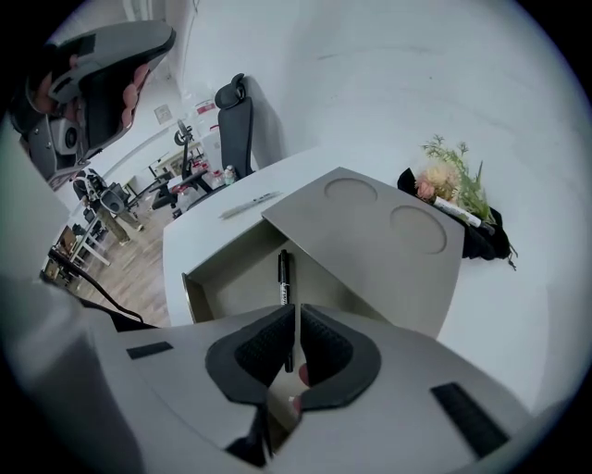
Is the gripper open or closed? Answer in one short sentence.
The gripper is nearly closed, with only a narrow gap between its fingertips.
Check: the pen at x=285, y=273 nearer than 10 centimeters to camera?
No.
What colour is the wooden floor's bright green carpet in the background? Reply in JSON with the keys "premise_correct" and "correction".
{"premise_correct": false, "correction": "The floor in the background looks like light brown wood, with no bright green carpet to be seen."}
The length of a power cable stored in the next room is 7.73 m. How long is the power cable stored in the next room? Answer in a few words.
7.73 m long
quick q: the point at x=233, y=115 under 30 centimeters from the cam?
No.
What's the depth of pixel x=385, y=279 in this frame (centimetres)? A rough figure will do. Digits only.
12
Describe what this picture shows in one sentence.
A fisheye view from a gripper shows a partly covered grey box on a white table, with a bouquet of flowers to the right and a room with a chair and equipment in the background.
